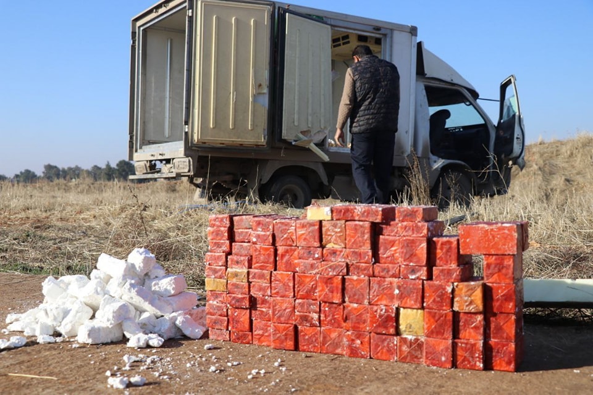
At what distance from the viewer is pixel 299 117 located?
8.10m

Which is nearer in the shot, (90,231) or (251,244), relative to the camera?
(251,244)

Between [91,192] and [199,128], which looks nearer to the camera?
[199,128]

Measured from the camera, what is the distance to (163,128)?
30.5 ft

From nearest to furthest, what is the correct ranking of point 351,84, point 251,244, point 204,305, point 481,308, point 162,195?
point 481,308
point 251,244
point 204,305
point 351,84
point 162,195

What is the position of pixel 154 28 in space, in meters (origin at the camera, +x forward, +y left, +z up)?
(8.98, 2.20, 2.62)

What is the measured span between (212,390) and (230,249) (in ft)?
3.80

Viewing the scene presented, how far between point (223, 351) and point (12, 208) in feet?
30.0

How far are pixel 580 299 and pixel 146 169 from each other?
673 centimetres

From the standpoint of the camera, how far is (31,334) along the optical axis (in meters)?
3.88

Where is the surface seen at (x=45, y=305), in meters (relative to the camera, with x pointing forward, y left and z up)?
(4.07, 1.77, -0.76)

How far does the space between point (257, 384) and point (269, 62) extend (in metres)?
5.69

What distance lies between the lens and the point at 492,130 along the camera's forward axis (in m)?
10.3

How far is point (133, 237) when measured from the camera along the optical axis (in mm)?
6965

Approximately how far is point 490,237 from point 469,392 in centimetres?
82

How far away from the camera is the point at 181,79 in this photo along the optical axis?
9.23 m

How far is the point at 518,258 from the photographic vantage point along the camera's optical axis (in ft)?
10.5

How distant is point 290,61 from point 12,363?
18.6ft

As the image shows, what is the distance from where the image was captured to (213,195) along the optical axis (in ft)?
30.3

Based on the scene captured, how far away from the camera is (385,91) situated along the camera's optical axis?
6012 mm

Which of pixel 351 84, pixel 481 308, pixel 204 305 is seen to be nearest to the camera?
pixel 481 308

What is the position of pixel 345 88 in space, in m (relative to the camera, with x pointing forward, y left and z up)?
(6.09, -0.52, 1.15)
